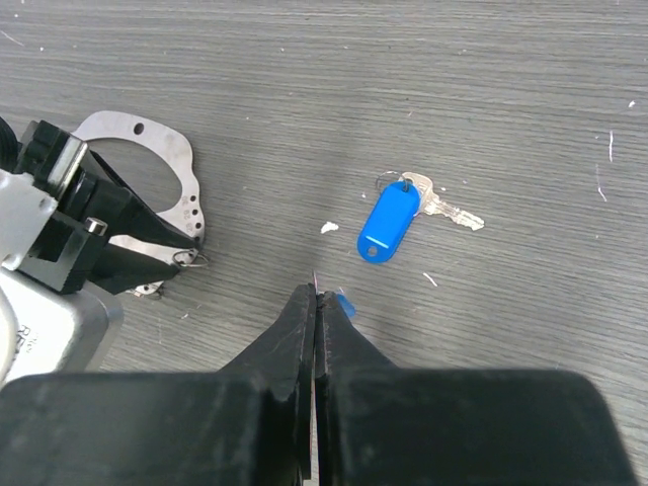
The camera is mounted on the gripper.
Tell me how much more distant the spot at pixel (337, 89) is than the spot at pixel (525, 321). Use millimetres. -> 62
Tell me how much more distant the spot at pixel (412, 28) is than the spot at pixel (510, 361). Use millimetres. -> 59
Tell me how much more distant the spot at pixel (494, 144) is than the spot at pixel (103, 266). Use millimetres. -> 32
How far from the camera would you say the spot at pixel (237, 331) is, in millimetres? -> 258
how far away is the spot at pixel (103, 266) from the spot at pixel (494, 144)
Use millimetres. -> 212
